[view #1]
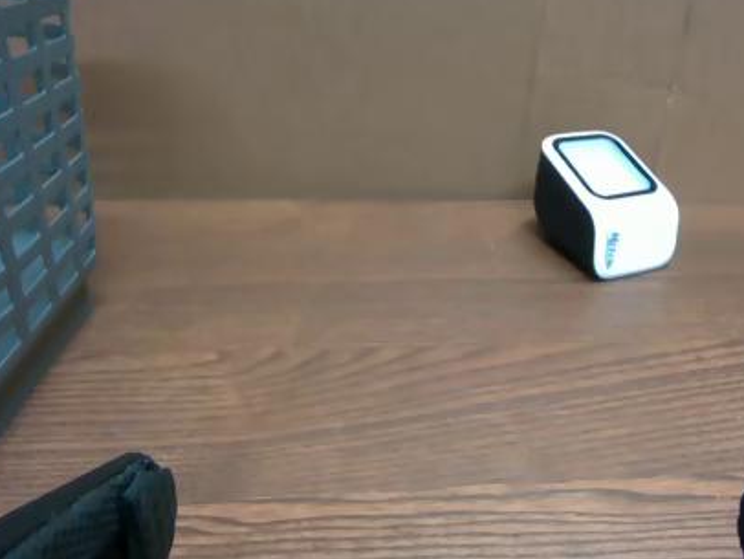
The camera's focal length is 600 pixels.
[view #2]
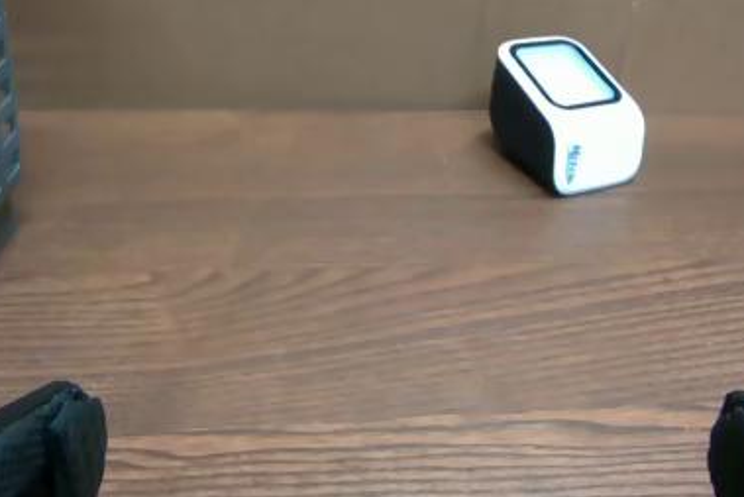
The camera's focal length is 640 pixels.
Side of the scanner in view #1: right.
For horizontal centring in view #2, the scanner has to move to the left.
